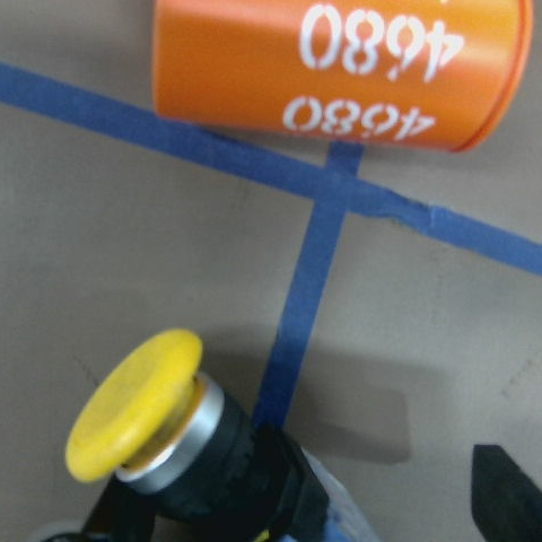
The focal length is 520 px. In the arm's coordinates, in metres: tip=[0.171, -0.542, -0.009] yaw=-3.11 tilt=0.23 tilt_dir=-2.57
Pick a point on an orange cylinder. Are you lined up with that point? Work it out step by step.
Orange cylinder: at (424, 73)
Going straight down, the gripper lands at: (307, 460)
Gap right in the picture ≈ 0.015 m
Gap up in the picture ≈ 0.101 m
Picture right, in the arm's axes = (cos(yaw), sin(yaw)) = (cos(-3.11), sin(-3.11)) = (-1.000, -0.032)
Picture up, in the arm's axes = (-sin(yaw), cos(yaw)) = (0.032, -1.000)
Move = gap right * picture right + gap up * picture up = 0.015 * (-1.000, -0.032) + 0.101 * (0.032, -1.000) = (-0.012, -0.101) m
Goal = tip + move = (0.171, -0.542) + (-0.012, -0.101) = (0.159, -0.643) m
Length of the move = sqrt((-0.012)^2 + (-0.101)^2) = 0.102 m
Lined up (within 0.02 m)? 0.102 >= 0.02, so no
